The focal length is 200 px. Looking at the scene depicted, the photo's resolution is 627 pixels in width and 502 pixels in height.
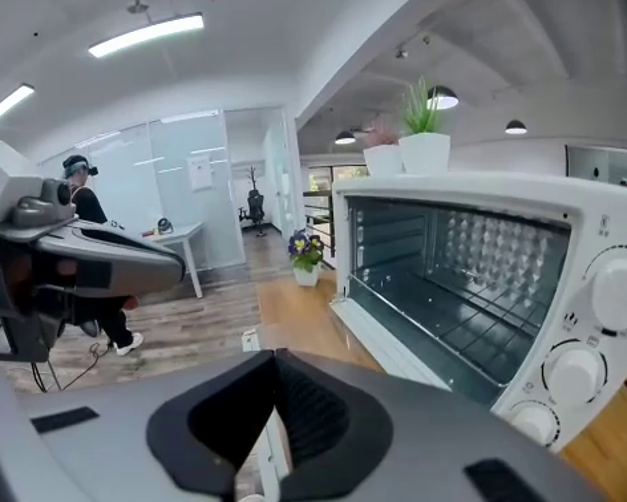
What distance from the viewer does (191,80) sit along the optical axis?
199.1 cm

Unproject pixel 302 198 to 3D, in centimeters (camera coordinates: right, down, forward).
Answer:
(-16.4, -82.1, 308.2)

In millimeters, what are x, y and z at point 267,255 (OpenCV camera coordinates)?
(-764, 79, 3294)

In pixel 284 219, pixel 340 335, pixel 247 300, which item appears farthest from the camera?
pixel 284 219

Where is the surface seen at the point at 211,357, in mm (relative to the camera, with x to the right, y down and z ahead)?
(-685, 757, 1177)

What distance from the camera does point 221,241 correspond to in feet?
9.188

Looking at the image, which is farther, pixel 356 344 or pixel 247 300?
pixel 247 300

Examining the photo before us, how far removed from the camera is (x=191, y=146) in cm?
232.2

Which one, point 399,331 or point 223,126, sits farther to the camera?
point 223,126

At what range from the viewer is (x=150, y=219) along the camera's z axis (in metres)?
2.314

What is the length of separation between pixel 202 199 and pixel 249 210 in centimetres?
235.7

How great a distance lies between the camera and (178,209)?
2.450 meters

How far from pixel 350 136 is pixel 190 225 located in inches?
170.95

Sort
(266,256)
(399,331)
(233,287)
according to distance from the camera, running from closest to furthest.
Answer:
(399,331), (233,287), (266,256)

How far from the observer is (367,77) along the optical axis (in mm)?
3270

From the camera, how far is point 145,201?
2.233 metres

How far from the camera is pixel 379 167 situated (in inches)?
12.51

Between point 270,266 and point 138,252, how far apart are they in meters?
2.785

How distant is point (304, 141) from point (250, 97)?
2524mm

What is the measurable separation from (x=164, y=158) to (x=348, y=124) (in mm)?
4437

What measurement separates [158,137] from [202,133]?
2.145 feet

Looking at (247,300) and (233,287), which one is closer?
(247,300)

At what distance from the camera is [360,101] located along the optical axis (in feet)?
14.071
